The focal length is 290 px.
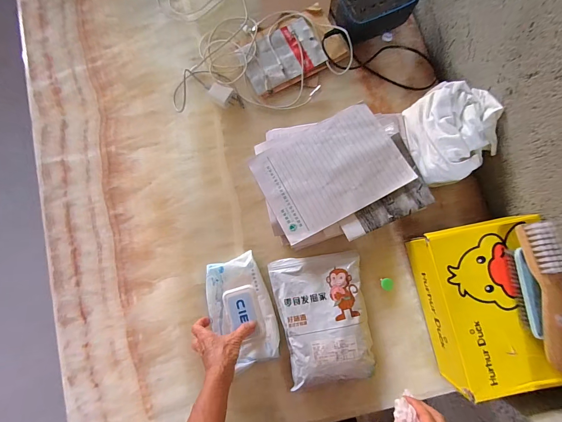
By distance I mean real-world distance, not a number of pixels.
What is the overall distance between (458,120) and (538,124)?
11.0 cm

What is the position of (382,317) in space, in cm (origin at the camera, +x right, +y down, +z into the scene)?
(18.9, 19.7, 54.1)

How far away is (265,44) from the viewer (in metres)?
0.632

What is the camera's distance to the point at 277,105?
61.6 cm

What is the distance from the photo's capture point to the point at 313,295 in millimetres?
537

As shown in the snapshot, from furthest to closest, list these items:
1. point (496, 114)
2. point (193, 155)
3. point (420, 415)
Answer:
point (193, 155) > point (496, 114) > point (420, 415)

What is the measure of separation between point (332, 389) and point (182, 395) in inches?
10.97

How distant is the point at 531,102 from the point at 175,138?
0.625 m

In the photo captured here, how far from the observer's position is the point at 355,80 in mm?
620

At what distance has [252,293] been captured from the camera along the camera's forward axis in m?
0.538

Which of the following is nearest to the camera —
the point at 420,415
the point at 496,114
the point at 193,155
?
the point at 420,415

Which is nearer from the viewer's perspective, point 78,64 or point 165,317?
point 165,317

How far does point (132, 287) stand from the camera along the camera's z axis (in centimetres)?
57.8

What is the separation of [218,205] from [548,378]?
602mm

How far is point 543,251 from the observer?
40.2 cm

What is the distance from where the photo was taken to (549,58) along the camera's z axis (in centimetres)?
39.8

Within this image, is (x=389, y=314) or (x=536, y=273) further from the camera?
(x=389, y=314)

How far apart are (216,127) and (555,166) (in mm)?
583

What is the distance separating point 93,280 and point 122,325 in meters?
0.110

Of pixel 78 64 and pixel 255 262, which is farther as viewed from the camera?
pixel 78 64

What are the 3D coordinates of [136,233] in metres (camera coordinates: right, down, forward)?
(-0.295, 0.045, 0.593)

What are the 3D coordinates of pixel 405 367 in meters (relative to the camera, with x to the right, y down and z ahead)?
(0.229, 0.286, 0.533)

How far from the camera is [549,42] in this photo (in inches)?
15.51
